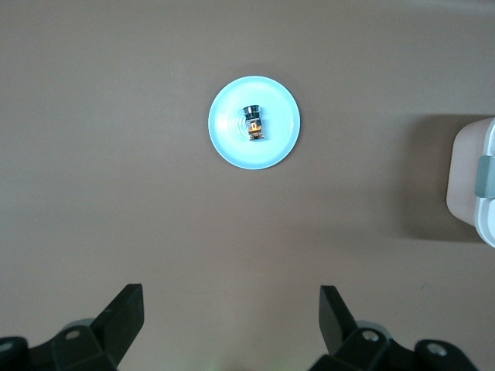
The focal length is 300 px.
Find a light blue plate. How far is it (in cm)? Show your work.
Pixel: (251, 90)
Edges: (254, 76), (254, 168)
Size in pixels = 168 - 76 = 92 px
Actual size ≈ 18.6 cm
Distance from the camera = focal length × actual size / size in pixels = 300 × 18.6 / 92 = 60.7 cm
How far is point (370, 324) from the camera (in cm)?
66.2
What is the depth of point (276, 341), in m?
0.69
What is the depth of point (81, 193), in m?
0.67
